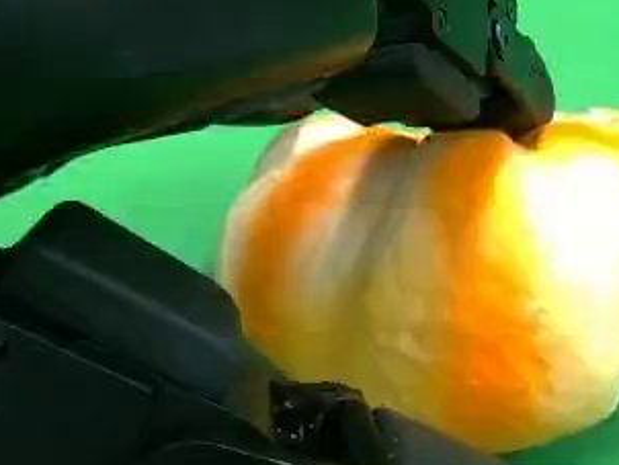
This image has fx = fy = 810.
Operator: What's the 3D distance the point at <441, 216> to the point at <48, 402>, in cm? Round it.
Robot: 7 centimeters
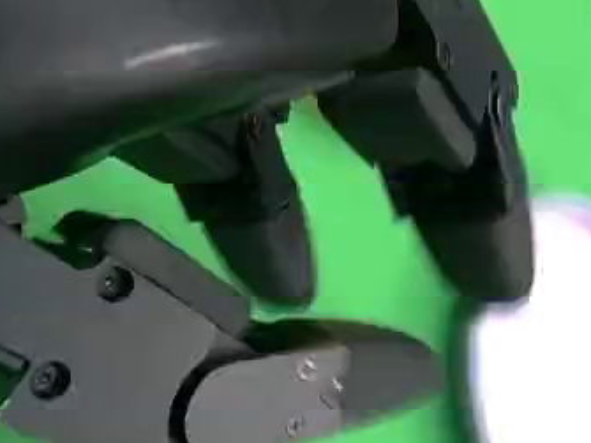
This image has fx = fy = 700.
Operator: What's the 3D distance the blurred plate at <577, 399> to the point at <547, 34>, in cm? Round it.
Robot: 24 centimeters
